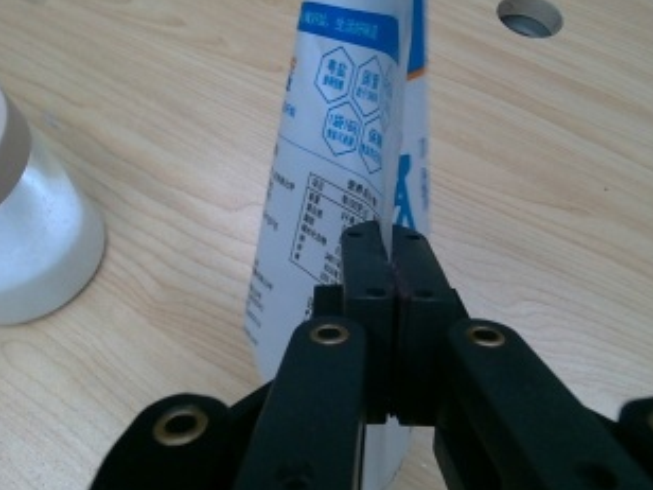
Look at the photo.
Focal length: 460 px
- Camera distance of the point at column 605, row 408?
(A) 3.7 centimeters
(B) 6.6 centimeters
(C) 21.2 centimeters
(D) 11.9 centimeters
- C
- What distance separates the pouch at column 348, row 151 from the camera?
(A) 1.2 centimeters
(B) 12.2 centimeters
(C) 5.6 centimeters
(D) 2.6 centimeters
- B
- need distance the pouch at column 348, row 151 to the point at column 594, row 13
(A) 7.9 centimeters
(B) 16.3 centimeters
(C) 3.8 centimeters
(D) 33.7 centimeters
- D
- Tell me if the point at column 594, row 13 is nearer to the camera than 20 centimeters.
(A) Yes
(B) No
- B
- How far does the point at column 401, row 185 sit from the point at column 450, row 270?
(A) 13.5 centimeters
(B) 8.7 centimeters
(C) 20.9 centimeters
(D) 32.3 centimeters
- A
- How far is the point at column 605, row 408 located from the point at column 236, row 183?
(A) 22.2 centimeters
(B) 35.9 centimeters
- A
